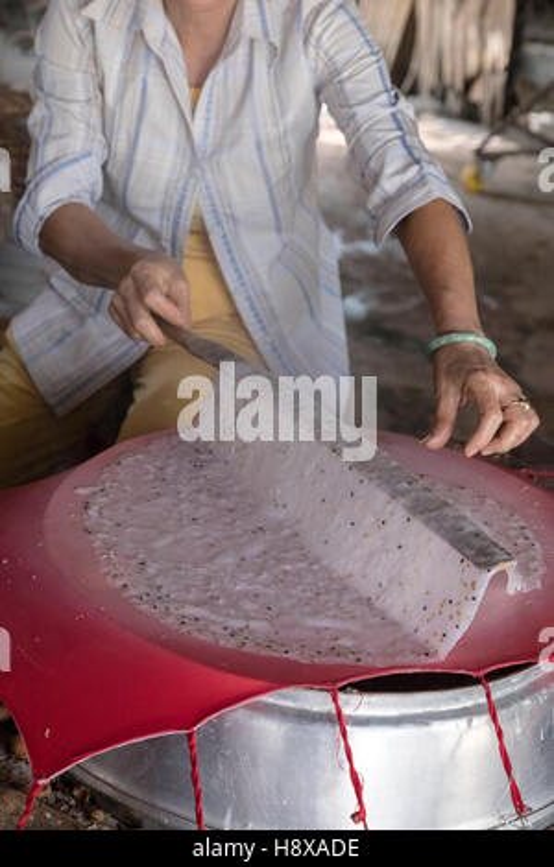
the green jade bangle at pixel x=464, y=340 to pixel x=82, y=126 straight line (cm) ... 59
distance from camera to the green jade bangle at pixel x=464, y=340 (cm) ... 173
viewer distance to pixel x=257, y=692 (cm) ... 141
